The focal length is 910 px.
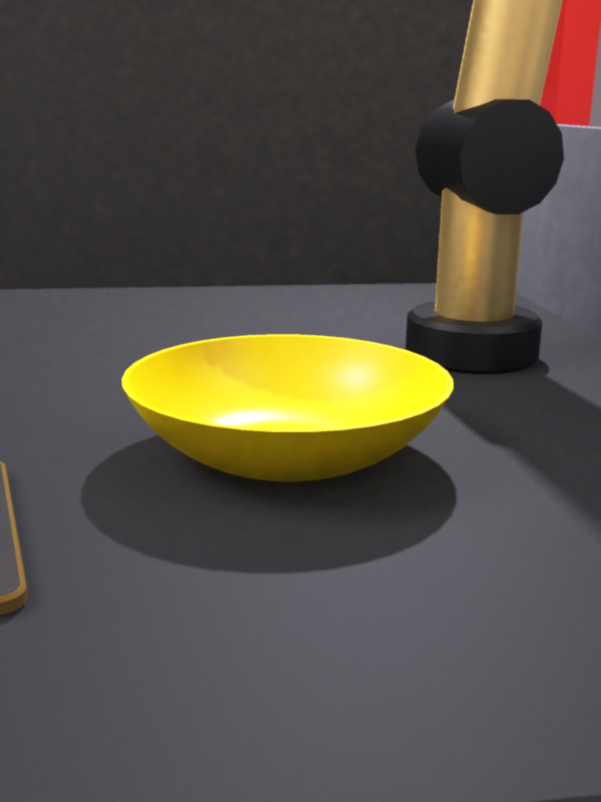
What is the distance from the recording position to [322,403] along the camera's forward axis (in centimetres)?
55.5

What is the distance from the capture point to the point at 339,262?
39.77 inches

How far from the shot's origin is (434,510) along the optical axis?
43.9cm

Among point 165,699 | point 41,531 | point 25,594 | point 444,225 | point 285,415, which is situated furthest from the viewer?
point 444,225

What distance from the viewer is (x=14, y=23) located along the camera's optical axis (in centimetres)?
88.9

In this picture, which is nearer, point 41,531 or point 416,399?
point 41,531

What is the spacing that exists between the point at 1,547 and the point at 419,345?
14.79 inches

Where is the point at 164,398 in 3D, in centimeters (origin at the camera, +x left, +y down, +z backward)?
(7.7, -0.2, -51.7)

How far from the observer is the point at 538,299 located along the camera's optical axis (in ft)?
2.900

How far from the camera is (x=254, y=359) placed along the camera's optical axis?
56.8 centimetres

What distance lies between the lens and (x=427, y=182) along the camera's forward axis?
686 millimetres

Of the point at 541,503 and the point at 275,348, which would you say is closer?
the point at 541,503

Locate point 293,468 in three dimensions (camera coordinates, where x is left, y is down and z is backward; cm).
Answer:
(0.4, 3.2, -43.2)

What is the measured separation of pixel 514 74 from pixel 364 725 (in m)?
0.472

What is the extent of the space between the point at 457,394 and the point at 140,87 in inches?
20.31

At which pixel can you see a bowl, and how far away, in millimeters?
(287, 399), 559 millimeters

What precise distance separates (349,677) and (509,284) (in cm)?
41.6

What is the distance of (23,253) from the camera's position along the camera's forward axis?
0.958m
